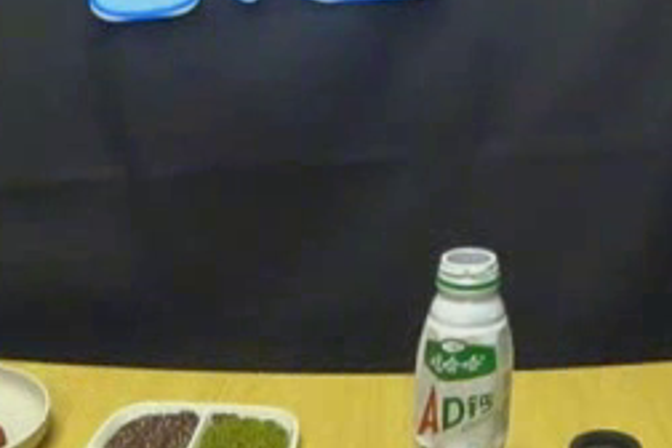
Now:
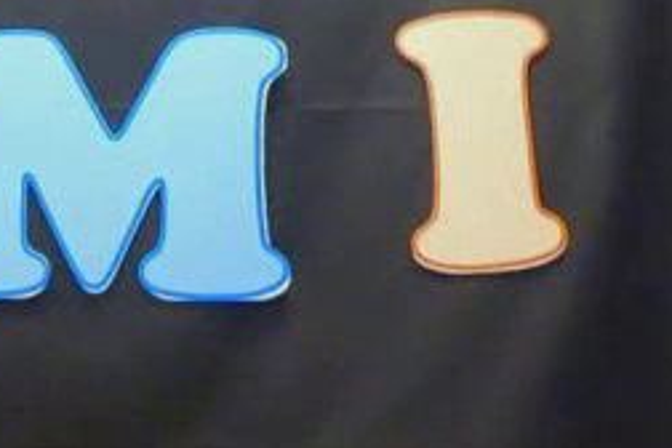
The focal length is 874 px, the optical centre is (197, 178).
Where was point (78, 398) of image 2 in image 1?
[244, 115]
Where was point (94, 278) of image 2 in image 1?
out of view
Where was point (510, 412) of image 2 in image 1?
out of view
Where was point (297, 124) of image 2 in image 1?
out of view
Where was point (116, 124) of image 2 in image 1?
out of view
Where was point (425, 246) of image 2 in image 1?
out of view
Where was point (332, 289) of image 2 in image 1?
out of view
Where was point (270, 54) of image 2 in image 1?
out of view
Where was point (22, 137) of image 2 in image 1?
out of view
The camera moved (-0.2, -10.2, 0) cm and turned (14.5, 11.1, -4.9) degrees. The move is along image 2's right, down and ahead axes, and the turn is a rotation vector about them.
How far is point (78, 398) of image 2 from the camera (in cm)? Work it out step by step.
Same point in image 1: (244, 115)
Lens distortion: too large to triangulate
Estimated depth ≈ 81.6 cm
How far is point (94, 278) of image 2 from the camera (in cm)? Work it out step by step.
Same point in image 1: out of view, so can't triangulate
Estimated depth ≈ 82.2 cm
